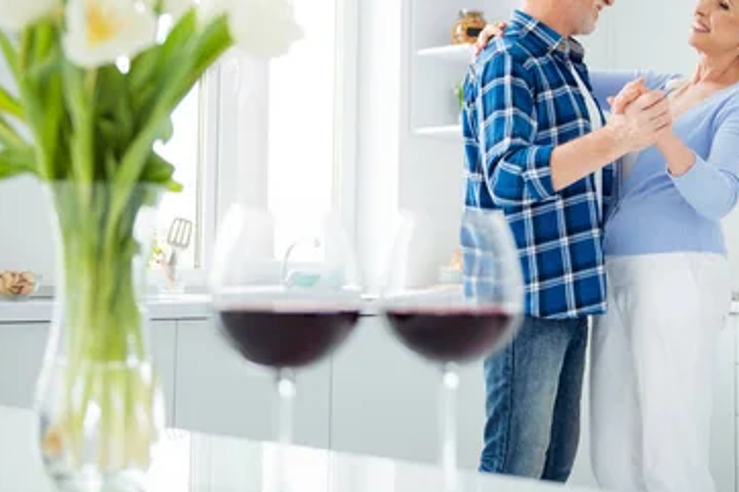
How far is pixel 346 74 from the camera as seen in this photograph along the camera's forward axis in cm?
455

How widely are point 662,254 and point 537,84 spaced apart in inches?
14.9

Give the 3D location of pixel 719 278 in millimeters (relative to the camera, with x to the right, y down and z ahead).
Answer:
(623, 58, 2090)

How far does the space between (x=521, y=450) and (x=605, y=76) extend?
2.74 feet

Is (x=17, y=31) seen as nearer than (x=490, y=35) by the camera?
Yes

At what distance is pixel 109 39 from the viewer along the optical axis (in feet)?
2.06

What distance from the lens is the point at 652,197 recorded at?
6.90 feet

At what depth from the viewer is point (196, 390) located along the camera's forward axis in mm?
2993

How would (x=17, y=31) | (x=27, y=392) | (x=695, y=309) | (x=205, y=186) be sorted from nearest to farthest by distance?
(x=17, y=31)
(x=695, y=309)
(x=27, y=392)
(x=205, y=186)

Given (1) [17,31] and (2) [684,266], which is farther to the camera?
(2) [684,266]

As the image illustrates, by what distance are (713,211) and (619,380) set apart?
14.3 inches

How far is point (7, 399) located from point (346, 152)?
84.8 inches

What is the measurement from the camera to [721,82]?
87.9 inches

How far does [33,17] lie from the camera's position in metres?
0.67

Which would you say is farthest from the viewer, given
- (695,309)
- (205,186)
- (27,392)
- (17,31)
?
(205,186)

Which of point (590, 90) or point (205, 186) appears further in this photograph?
point (205, 186)

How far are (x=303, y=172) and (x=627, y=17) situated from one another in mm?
1550

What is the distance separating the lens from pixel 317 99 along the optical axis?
4.52 m

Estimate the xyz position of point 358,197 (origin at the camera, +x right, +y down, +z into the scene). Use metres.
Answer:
(-0.04, -0.19, 4.58)

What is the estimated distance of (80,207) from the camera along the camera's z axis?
0.69m

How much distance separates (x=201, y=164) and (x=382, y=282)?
11.0ft

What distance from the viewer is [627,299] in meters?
2.10

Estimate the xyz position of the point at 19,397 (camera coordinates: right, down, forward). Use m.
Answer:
(-0.76, 0.33, 2.64)
